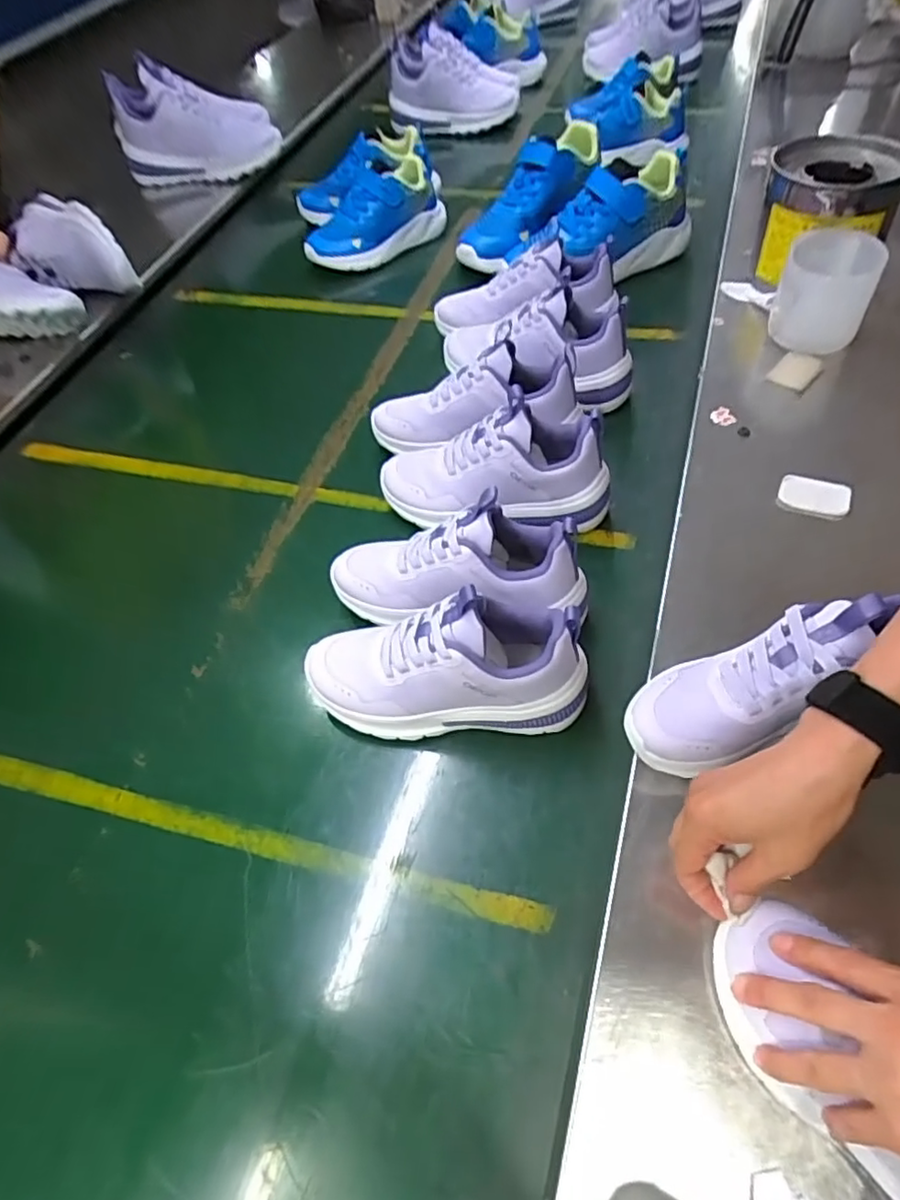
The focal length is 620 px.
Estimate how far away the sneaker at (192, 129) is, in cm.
94.4
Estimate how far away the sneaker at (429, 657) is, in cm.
46.3
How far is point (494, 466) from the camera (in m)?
0.525
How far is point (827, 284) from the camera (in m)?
0.606
